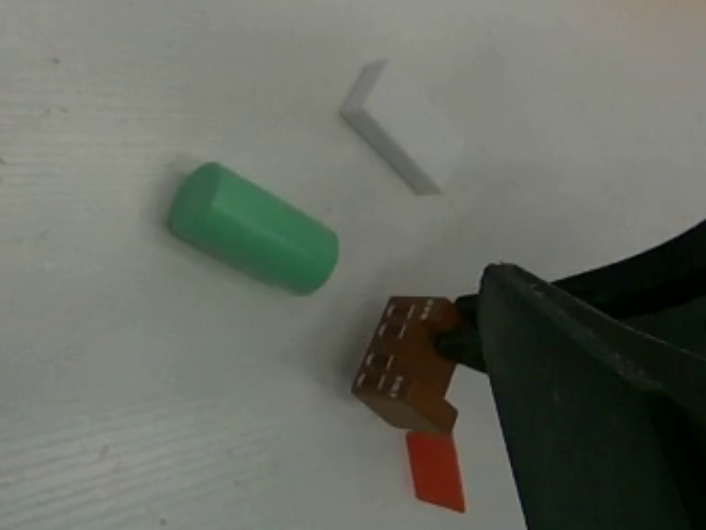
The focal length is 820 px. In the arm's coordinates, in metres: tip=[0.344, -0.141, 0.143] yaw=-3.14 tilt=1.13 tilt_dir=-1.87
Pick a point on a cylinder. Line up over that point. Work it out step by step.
Cylinder: at (253, 226)
Going straight down, the gripper lands at: (3, 330)
Gap right in the picture ≈ 0.079 m
Gap up in the picture ≈ 0.038 m
Picture right, in the arm's axes = (cos(yaw), sin(yaw)) = (cos(-3.14), sin(-3.14)) = (-1.000, -0.002)
Picture up, in the arm's axes = (-sin(yaw), cos(yaw)) = (0.002, -1.000)
Move = gap right × picture right + gap up × picture up = 0.079 × (-1.000, -0.002) + 0.038 × (0.002, -1.000) = (-0.079, -0.038) m
Target = tip + move = (0.344, -0.141) + (-0.079, -0.038) = (0.265, -0.179) m
Length of the move = √((-0.079)² + (-0.038)²) = 0.088 m
Lined up already (within 0.02 m)? 0.088 ≥ 0.02, so no
